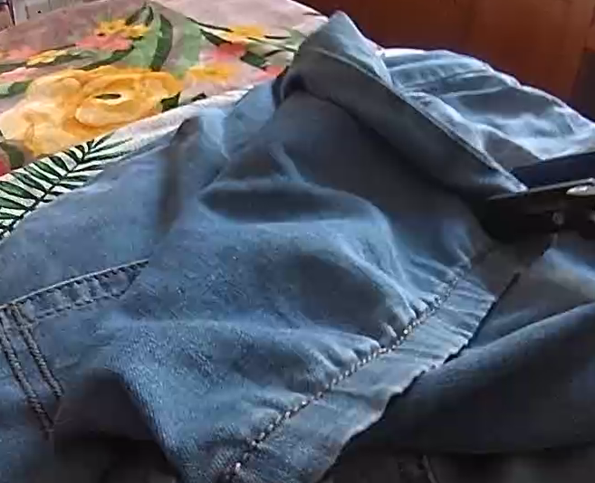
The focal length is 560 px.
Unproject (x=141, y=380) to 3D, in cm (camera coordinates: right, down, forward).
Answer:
(-3.3, 2.9, 11.1)

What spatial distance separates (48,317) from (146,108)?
2.406ft

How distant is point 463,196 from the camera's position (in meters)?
0.166

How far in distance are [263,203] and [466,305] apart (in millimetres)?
64

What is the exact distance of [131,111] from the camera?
0.831m

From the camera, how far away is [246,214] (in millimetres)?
162

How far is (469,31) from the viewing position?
4.427ft

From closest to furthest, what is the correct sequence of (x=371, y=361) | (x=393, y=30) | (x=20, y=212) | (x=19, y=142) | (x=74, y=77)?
(x=371, y=361), (x=20, y=212), (x=19, y=142), (x=74, y=77), (x=393, y=30)

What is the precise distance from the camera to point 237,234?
0.150 metres

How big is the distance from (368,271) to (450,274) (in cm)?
2.7

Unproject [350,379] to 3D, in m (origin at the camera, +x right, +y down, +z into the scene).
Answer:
(0.011, 0.029, 0.116)

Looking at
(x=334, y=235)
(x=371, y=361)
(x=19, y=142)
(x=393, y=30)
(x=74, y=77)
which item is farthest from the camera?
(x=393, y=30)

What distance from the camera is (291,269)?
0.138 m

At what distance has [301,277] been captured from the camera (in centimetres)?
13.6

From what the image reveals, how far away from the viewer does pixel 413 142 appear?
0.568 feet

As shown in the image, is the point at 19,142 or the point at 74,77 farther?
the point at 74,77

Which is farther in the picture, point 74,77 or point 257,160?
point 74,77

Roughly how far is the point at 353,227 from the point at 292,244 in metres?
0.019

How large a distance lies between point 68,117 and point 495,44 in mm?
1039

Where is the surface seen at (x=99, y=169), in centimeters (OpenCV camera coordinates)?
(-9.8, -3.8, 26.7)

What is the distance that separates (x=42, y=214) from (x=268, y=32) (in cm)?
96.9

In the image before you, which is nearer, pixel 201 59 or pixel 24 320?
pixel 24 320

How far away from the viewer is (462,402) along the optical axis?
0.395 feet
